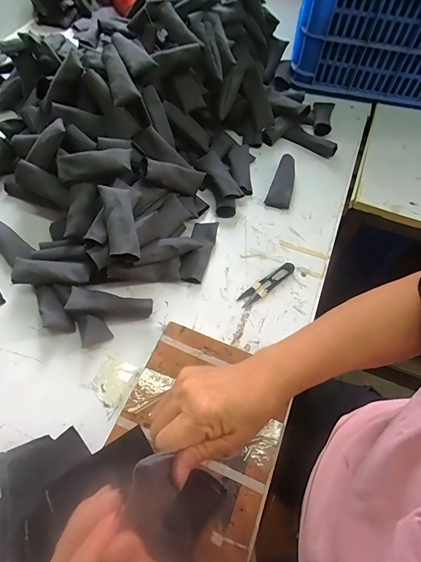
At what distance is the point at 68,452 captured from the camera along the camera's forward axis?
37.6 centimetres

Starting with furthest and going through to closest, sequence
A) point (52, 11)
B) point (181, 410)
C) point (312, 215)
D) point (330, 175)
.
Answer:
point (52, 11), point (330, 175), point (312, 215), point (181, 410)

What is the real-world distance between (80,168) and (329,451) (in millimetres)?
480

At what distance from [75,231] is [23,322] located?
141 mm

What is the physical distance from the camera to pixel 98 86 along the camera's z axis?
0.519 meters

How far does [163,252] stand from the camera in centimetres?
48.2

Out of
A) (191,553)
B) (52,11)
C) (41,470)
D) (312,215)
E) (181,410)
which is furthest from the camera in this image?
(52,11)

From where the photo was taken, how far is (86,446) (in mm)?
381

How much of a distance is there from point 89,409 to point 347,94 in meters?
0.759

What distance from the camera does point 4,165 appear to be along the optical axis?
57.7 centimetres

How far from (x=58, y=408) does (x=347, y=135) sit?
26.64 inches

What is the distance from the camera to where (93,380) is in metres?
0.427

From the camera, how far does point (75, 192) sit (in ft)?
1.659

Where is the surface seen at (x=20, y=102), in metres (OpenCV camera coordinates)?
(-0.365, -0.343, 0.662)

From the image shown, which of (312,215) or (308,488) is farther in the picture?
(312,215)

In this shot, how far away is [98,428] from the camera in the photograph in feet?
1.294

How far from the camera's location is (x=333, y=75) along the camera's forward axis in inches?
27.34

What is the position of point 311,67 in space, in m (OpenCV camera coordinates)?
(0.204, -0.431, 0.696)

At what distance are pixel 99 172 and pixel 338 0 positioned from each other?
0.530 meters

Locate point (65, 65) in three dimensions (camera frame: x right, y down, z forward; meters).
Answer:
(-0.218, -0.322, 0.515)

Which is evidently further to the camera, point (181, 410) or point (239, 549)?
point (239, 549)

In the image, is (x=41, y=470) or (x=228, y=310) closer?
(x=41, y=470)

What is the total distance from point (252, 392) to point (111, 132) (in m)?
0.456
